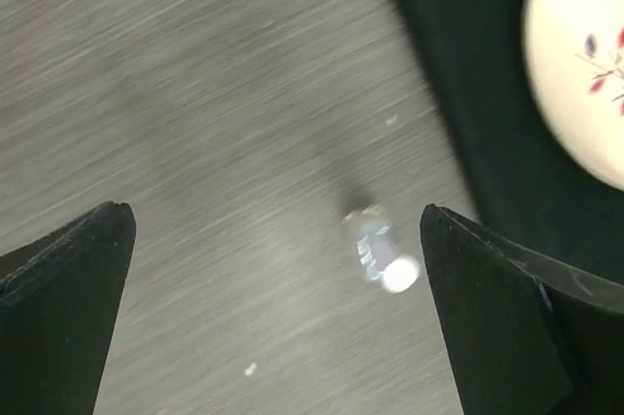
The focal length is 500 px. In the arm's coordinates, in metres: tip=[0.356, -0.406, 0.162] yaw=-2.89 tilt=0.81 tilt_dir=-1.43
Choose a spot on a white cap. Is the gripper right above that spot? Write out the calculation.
White cap: at (402, 273)
Going straight down, the gripper lands at: (251, 170)
Gap right in the image ≈ 0.066 m
Gap up in the image ≈ -0.043 m
Image right, in the arm's axes = (cos(yaw), sin(yaw)) = (cos(-2.89), sin(-2.89)) = (-0.969, -0.249)
Image up, in the arm's axes = (-sin(yaw), cos(yaw)) = (0.249, -0.969)
Move = gap right × image right + gap up × image up = 0.066 × (-0.969, -0.249) + (-0.043) × (0.249, -0.969) = (-0.075, 0.025) m
Target = tip + move = (0.356, -0.406) + (-0.075, 0.025) = (0.281, -0.381) m
Length of the move = √((-0.075)² + 0.025²) = 0.079 m
Lined up (within 0.02 m)? 0.079 ≥ 0.02, so no
